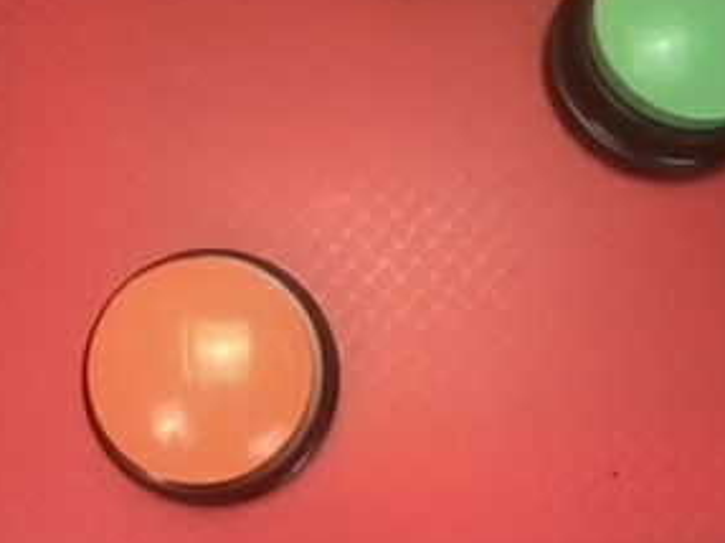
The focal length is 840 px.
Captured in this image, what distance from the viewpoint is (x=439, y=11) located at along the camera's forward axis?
34.9cm

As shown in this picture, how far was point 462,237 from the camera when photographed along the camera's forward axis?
32.9 cm

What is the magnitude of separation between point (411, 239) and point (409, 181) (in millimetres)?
23

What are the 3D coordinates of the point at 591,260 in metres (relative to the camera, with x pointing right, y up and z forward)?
(0.088, 0.005, 0.327)

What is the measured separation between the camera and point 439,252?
1.073 ft

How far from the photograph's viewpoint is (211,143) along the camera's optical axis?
33.5 cm

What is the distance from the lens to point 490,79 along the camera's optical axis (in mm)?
343

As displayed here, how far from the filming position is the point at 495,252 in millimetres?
327

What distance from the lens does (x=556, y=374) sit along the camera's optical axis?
317 mm

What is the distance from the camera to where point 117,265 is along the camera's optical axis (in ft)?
1.06

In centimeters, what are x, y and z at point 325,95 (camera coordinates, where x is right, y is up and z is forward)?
(-1.4, 6.9, 34.1)

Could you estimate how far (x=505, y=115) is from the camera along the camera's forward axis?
34.0 centimetres

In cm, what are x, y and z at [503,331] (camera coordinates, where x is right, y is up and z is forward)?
(5.4, -2.2, 32.0)
